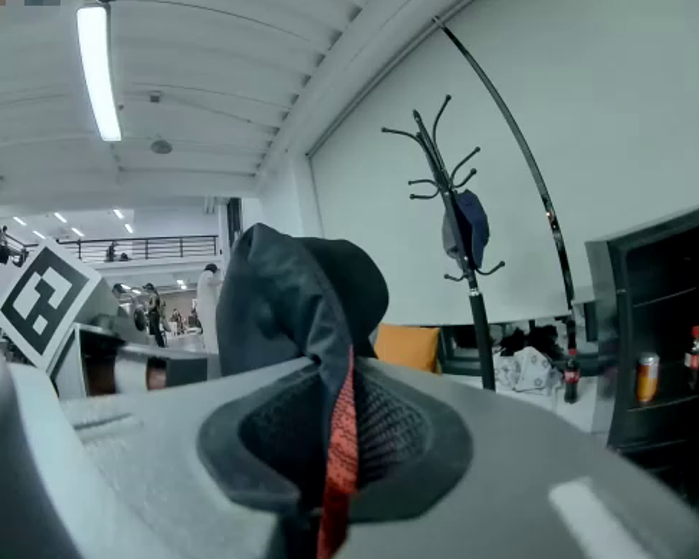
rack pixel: (478, 311)
